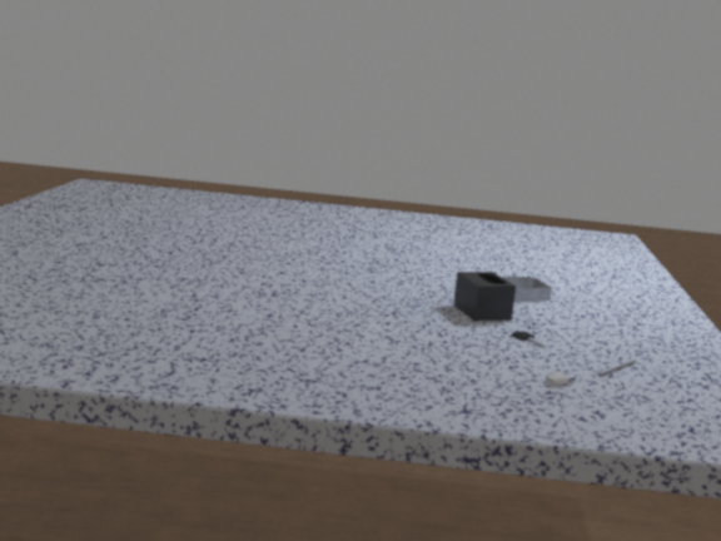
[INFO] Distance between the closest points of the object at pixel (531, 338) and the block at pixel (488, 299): 4.5 centimetres
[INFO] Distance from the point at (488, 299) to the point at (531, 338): 7.5 centimetres
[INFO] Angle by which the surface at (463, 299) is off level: 90°
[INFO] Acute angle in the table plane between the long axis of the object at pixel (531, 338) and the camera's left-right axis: 58°
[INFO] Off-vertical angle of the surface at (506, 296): 0°
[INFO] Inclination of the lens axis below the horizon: 15°
